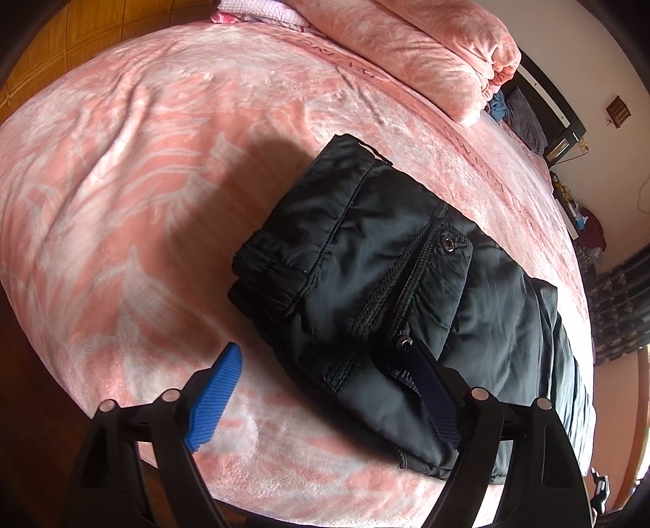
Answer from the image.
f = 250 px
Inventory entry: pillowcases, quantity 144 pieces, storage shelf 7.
### Distance of the point at pixel [386, 284] from the lens, in mm? Tell me briefly.
About 137 millimetres.

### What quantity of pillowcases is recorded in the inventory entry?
The recorded quantity is 144 pieces.

### Could you tell me how far apart the point at pixel [386, 284] and the pink bed cover at pixel [134, 195] really are, in mm? Answer in a sentence.
That's roughly 181 millimetres.

### How far is the pink bed cover at pixel [134, 195] from where the picture was taken, in mm? Tell me briefly.
About 132 millimetres from the camera.

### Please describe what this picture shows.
A shiny black padded garment lies on a bed with a pink patterned cover, with the black and blue fingers of a gripper in the foreground.

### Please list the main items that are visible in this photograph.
Black padded garment, bed, pink bedding, curtain, gripper fingers

